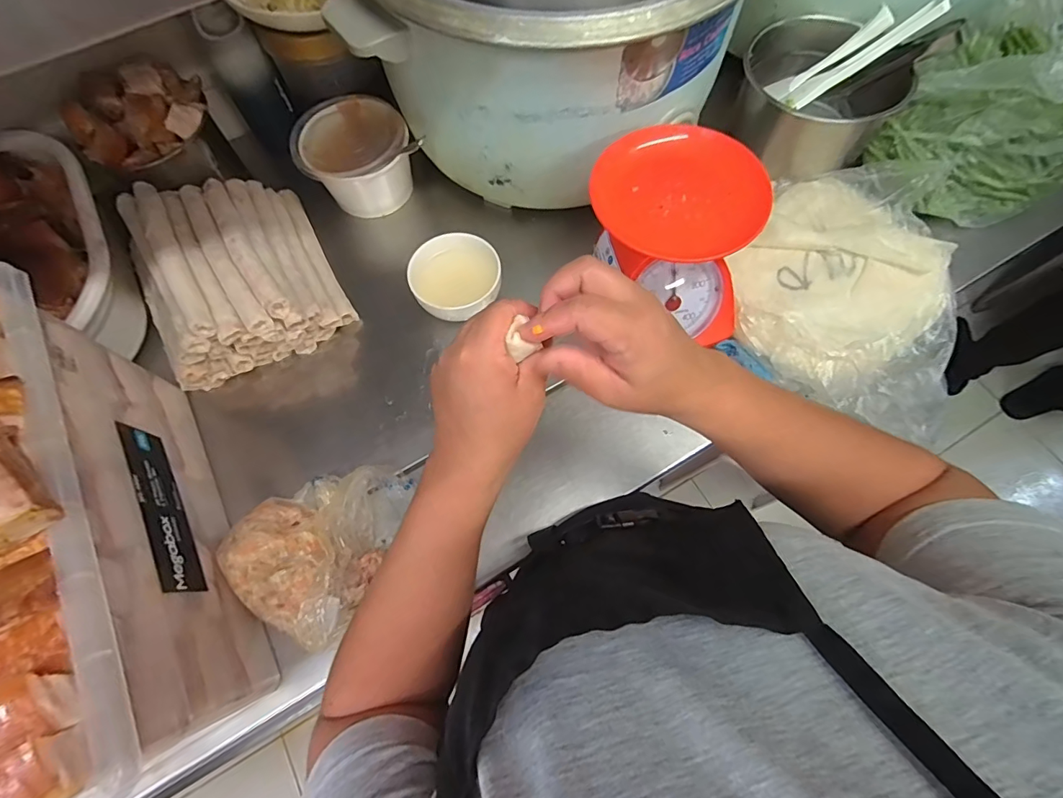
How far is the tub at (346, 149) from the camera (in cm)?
62.7
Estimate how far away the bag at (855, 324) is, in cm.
54.9
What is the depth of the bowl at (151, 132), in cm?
55.6
